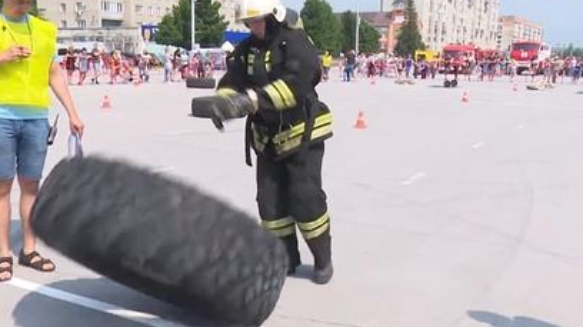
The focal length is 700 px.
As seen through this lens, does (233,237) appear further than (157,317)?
No

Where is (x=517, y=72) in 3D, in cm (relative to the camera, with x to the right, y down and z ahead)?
(1550, -628, 4917)

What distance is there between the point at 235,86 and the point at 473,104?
1629 centimetres

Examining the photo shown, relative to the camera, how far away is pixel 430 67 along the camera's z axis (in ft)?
141

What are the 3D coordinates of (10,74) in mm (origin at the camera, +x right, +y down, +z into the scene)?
(-1665, -527, 4039)

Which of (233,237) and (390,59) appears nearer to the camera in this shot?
(233,237)

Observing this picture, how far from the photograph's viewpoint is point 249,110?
11.6ft

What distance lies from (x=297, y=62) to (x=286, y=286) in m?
1.41

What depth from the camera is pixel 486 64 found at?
43.3m

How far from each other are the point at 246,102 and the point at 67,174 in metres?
0.95

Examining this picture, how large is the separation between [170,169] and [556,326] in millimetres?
5303

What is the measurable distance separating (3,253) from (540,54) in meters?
50.9

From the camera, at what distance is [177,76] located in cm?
3513

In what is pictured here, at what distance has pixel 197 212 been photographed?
3037 millimetres

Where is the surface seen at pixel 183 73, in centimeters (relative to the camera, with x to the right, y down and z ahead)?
(-532, -443, 3410)

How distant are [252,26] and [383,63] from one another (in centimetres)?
4233

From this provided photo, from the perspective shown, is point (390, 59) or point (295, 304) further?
point (390, 59)

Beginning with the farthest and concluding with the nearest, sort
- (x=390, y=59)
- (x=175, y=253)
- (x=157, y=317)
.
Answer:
(x=390, y=59), (x=157, y=317), (x=175, y=253)

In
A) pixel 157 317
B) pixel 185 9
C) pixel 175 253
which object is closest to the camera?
pixel 175 253

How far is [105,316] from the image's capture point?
3716 mm

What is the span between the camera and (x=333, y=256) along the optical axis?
16.2 ft

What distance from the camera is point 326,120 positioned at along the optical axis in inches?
163

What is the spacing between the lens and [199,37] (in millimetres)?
77477
